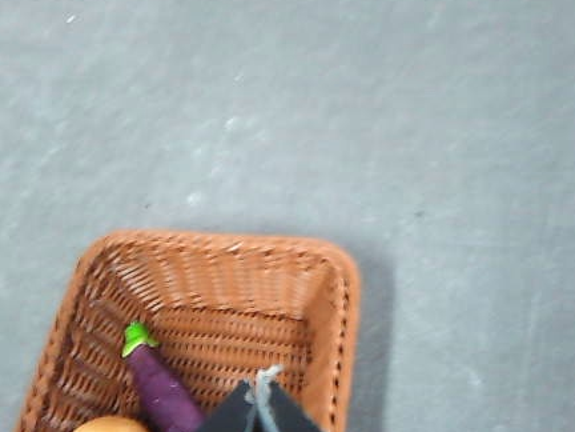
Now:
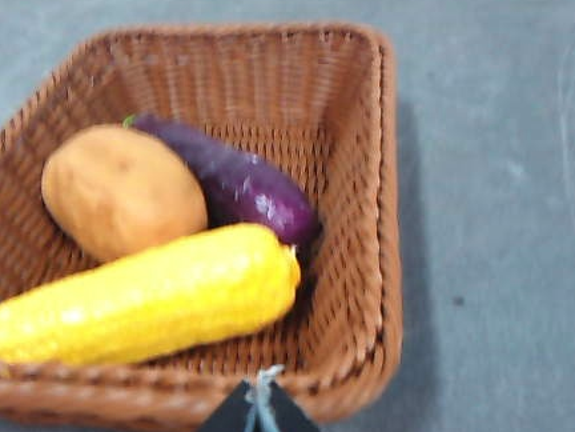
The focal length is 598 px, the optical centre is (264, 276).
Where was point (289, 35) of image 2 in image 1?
[269, 253]
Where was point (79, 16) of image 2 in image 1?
[80, 87]
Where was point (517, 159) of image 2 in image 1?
[479, 363]
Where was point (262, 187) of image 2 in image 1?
out of view
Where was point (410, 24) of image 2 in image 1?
[412, 115]
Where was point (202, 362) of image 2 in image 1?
out of view
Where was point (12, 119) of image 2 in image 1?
[34, 395]
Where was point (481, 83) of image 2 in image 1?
[466, 233]
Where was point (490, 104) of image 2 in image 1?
[470, 271]
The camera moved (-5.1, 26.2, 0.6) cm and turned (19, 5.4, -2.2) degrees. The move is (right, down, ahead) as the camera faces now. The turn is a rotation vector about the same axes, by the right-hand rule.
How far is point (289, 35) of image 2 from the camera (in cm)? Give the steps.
Same point in image 1: (269, 253)
Lens distortion: small
Without the rotation = (269, 253) rotated by (-19, -5.4, 2.2) degrees = (208, 456)
Shift in y = 456 − 35 = 421 px
Pixels from centre = 456 − 276 = 180 px
Depth = (focal length × move down − pixels from centre × move ahead) / shift = (598 × 26.2 − 180 × 0.6) / 421 = (15667.6 − 108) / 421 = 15559.6 / 421 = 37.0 cm
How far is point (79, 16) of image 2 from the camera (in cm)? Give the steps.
Same point in image 1: (80, 87)
Lens distortion: small
Without the rotation = (80, 87) rotated by (-19, -5.4, 2.2) degrees = (30, 281)
Shift in y = 281 − 16 = 265 px
Pixels from centre = 281 − 276 = 5 px
Depth = (focal length × move down − pixels from centre × move ahead) / shift = (598 × 26.2 − 5 × 0.6) / 265 = (15667.6 − 3) / 265 = 15664.6 / 265 = 59.1 cm
